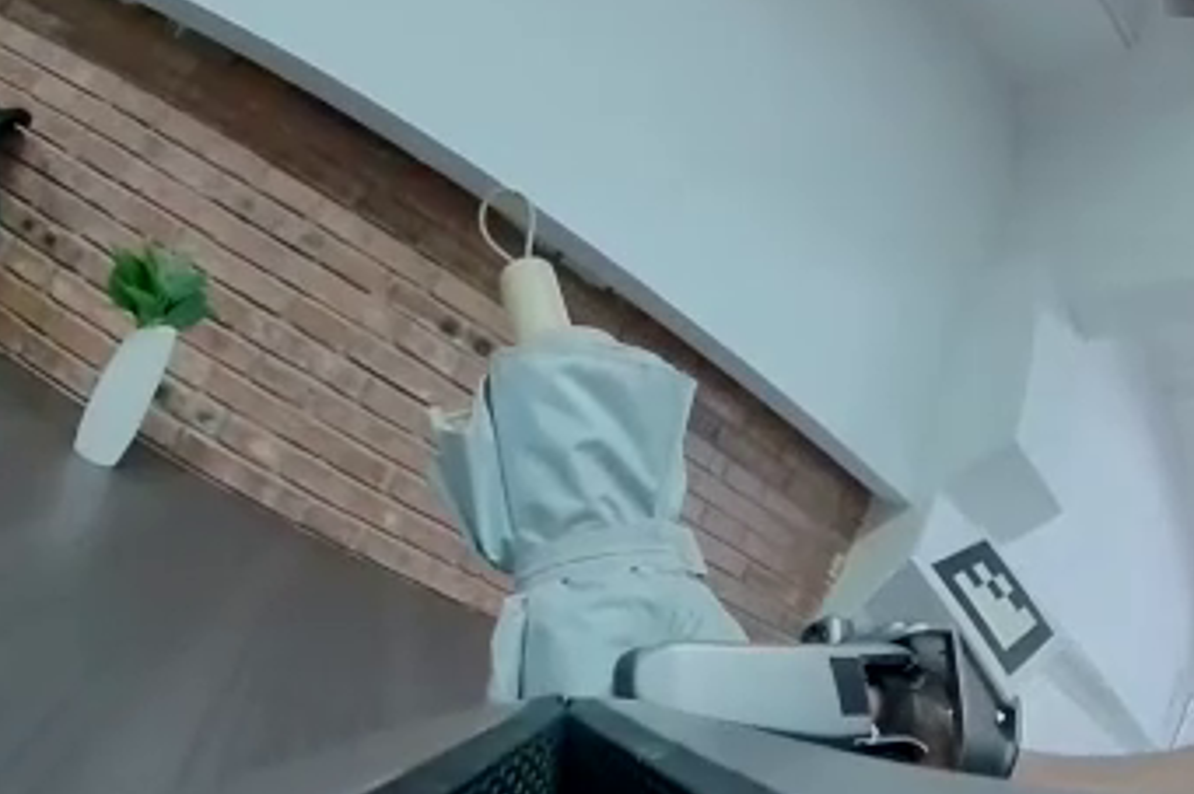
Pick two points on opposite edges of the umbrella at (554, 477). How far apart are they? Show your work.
True size ≈ 9.1 cm
Edges: (445, 499), (683, 453)
Size in pixels = √((683 − 445)² + (499 − 453)²) = 242 px
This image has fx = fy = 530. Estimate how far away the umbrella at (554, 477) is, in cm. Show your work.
Depth = focal length × true size ÷ size in pixels = 530 × 9.1 ÷ 242 = 19.9 cm
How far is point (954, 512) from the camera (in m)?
1.20
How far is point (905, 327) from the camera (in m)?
1.19
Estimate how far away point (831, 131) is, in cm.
109.7
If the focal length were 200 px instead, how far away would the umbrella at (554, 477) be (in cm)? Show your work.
Depth = focal length × true size ÷ size in pixels = 200 × 9.1 ÷ 242 = 7.5 cm
